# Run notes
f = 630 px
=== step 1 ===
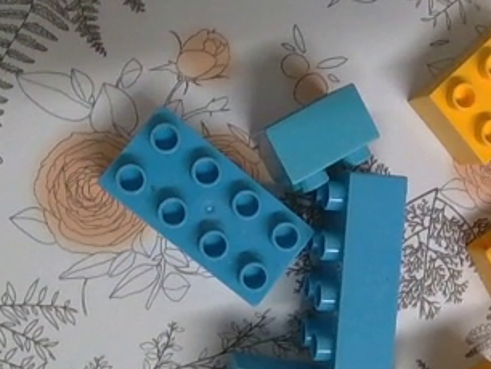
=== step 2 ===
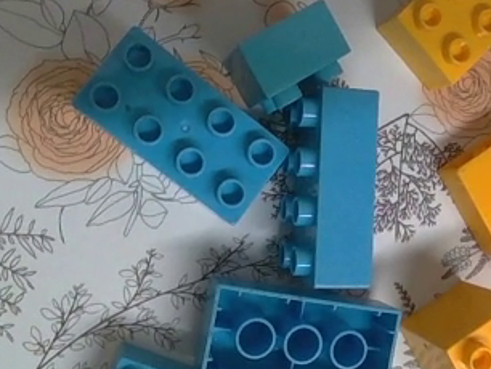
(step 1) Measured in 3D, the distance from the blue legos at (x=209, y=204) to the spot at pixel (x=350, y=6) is 9 centimeters.
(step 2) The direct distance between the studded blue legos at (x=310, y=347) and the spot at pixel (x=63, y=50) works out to 13 centimeters.
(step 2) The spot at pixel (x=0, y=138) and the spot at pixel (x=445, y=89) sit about 16 centimeters from each other.
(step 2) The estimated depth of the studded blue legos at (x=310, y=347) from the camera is 21 centimeters.
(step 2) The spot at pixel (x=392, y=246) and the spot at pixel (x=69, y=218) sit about 12 centimeters from each other.
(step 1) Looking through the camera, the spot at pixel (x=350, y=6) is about 22 centimeters away.
